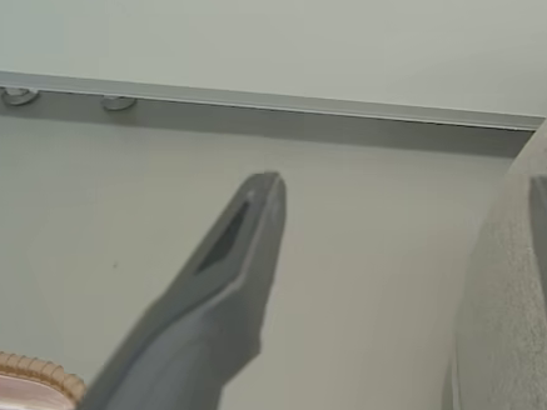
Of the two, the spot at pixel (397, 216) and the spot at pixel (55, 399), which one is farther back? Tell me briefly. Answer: Looks like the spot at pixel (397, 216).
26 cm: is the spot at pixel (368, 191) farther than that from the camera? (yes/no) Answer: yes
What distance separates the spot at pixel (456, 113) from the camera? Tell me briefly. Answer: Looks like 60.3 cm.
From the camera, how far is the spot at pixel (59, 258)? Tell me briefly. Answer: Roughly 60.7 cm.
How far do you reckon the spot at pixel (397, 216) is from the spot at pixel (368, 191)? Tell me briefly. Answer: They're about 4.4 cm apart.
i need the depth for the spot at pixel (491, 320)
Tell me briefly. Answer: The depth is 29.2 cm.
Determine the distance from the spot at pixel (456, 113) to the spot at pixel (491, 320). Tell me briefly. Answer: About 35.5 cm apart.
